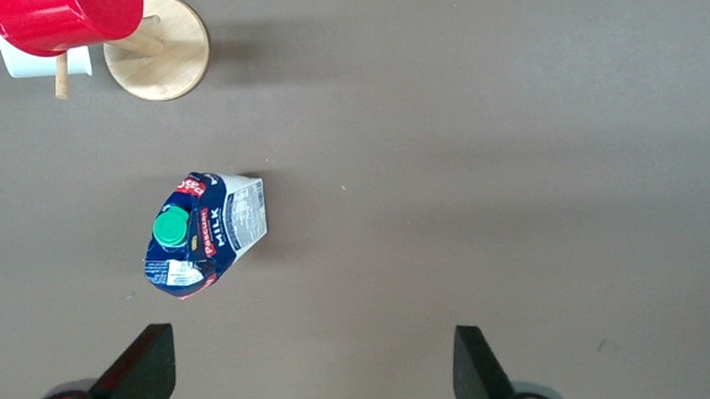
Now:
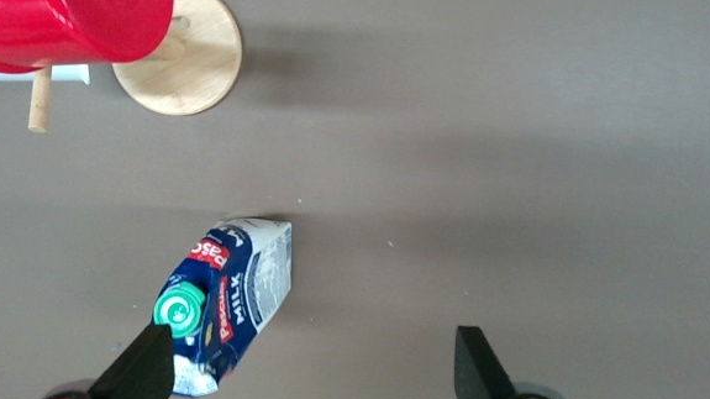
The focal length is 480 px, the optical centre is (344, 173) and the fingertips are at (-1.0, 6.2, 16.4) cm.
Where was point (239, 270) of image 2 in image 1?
[217, 206]
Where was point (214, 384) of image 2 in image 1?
[201, 276]
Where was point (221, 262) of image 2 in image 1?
[199, 192]
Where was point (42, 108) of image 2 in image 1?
[64, 82]
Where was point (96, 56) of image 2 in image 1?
[99, 36]
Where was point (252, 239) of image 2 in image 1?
[225, 181]
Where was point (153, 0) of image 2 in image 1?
[130, 0]
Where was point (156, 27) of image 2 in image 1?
[134, 16]
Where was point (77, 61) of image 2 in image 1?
[86, 42]
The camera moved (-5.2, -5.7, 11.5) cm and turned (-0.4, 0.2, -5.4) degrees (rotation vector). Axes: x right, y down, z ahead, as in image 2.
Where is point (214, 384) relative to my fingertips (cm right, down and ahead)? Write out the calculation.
Same point in image 1: (201, 276)
Lens distortion: small
Without the rotation = (201, 276) rotated by (0.4, -0.2, 5.4) degrees = (190, 259)
Disparity in y = 259 - 384 = -125 px
Pixels from centre = 259 - 173 = 86 px
Depth = (focal length * move down - pixels from centre * move ahead) / disparity = (480 * (-5.7) - 86 * 11.5) / (-125) = (-2736 - 989) / (-125) = -3725 / (-125) = 29.8 cm
Right of the camera: about -8.2 cm
Down from the camera: about 13.2 cm
Offset = (right, down, depth) - fingertips = (-8.2, 13.2, 29.8) - (-1.0, 6.2, 16.4) = (-7.2, 7.0, 13.4) cm
Is that point where the fingertips would close? no
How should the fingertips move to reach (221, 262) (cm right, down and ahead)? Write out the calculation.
Same point in image 1: (199, 192)
Lens distortion: small
Without the rotation = (199, 192) rotated by (0.4, -0.2, 5.4) degrees = (196, 175)
Disparity in y = 175 - 262 = -87 px
Pixels from centre = 175 - 173 = 2 px
Depth = (focal length * move down - pixels from centre * move ahead) / disparity = (480 * (-5.7) - 2 * 11.5) / (-87) = (-2736 - 23) / (-87) = -2759 / (-87) = 31.7 cm
Right of the camera = (x - centre x) * depth / focal length = (221 - 344) * 31.7 / 480 = -8.1 cm
Down from the camera = (y - centre y) * depth / focal length = (262 - 173) * 31.7 / 480 = 5.9 cm
Offset = (right, down, depth) - fingertips = (-8.1, 5.9, 31.7) - (-1.0, 6.2, 16.4) = (-7.1, -0.3, 15.3) cm
Is that point where the fingertips would close? no
